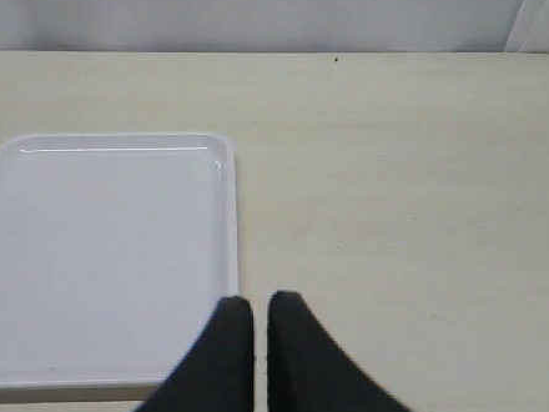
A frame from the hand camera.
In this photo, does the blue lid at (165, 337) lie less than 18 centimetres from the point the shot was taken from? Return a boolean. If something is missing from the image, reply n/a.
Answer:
n/a
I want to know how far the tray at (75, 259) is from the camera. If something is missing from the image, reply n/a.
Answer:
The camera is 41.7 centimetres from the tray at (75, 259).
